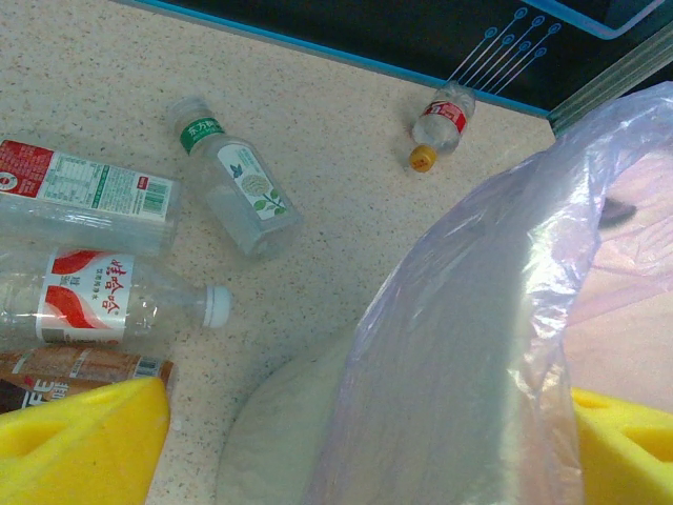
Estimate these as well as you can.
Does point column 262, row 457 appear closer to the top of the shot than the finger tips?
no
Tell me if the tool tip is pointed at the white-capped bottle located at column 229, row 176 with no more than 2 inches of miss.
no
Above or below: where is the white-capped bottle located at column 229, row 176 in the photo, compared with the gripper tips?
above
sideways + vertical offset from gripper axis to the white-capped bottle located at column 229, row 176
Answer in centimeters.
left 9.4 centimeters and down 2.5 centimeters
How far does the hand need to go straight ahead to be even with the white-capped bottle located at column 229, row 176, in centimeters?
26.1 centimeters
